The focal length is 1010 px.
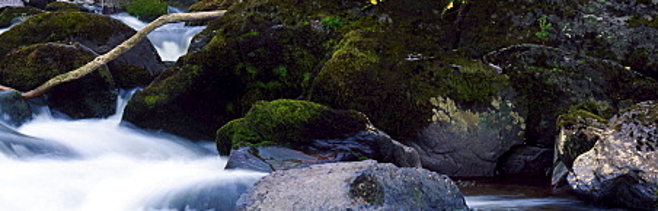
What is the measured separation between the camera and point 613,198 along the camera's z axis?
27.3 feet

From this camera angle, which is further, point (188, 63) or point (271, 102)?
point (188, 63)

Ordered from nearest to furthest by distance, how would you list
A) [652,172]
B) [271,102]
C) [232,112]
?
[652,172]
[271,102]
[232,112]

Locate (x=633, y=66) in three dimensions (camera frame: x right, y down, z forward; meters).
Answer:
(3.28, -0.42, 10.71)

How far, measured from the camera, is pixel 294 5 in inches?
468

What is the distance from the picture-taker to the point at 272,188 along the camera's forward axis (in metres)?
7.72

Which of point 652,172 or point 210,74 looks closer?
point 652,172

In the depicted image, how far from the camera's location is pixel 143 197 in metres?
8.97

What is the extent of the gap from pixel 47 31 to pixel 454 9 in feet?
18.3

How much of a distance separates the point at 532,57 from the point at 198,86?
12.3 ft

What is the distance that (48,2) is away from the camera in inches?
795

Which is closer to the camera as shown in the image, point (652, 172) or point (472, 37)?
point (652, 172)

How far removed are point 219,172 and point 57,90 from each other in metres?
3.75

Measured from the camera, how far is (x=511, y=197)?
29.4 ft

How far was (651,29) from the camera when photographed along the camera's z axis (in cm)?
1093

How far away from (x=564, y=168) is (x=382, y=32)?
9.12 ft

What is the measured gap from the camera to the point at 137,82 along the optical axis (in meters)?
12.9

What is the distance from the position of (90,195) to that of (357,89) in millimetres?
2887

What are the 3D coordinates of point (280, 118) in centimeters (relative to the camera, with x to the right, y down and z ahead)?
(-46, 12, 967)

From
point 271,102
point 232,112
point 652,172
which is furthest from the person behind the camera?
point 232,112

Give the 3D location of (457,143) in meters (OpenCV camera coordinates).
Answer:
(1.29, 0.38, 10.06)

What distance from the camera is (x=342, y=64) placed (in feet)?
34.9

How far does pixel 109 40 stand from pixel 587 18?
252 inches
